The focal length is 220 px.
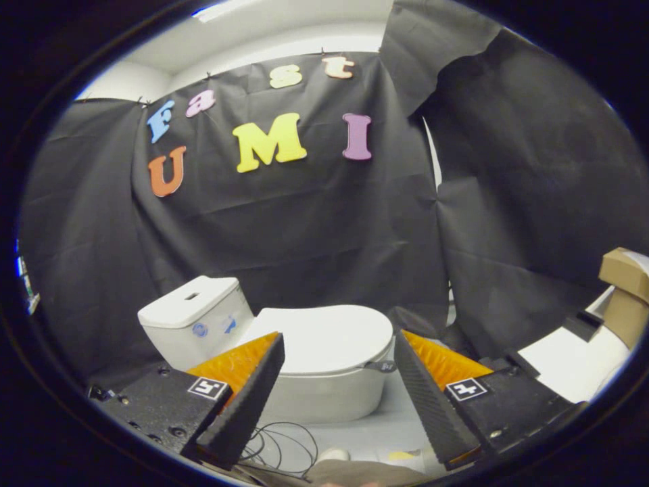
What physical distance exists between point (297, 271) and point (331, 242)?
269 millimetres

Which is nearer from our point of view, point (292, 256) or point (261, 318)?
point (261, 318)

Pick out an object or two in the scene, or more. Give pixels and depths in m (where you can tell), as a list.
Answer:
- white tank (195, 321): 0.445 m
- small white toilet (327, 393)
- pale floor (392, 422)
- black cloth wall (311, 230): 1.156 m

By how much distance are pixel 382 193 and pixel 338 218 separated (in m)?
0.284

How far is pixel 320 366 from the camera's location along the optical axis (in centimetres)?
40.5

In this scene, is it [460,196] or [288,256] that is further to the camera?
[288,256]

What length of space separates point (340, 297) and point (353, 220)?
1.719ft

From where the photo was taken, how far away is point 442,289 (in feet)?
3.404

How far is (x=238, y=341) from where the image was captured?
1.924 ft

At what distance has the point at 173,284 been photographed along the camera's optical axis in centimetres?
118.2

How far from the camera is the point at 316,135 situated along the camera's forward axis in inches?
40.31

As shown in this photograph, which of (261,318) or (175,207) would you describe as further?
(175,207)

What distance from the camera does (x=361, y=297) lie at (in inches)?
48.49

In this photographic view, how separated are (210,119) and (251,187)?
2.031 feet

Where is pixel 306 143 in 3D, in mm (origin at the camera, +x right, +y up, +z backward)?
(-105, 605, -1033)

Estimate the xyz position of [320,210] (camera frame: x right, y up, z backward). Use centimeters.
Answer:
(-2.4, 19.7, -113.2)

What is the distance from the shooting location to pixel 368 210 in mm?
1132

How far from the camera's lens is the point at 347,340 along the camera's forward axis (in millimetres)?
507
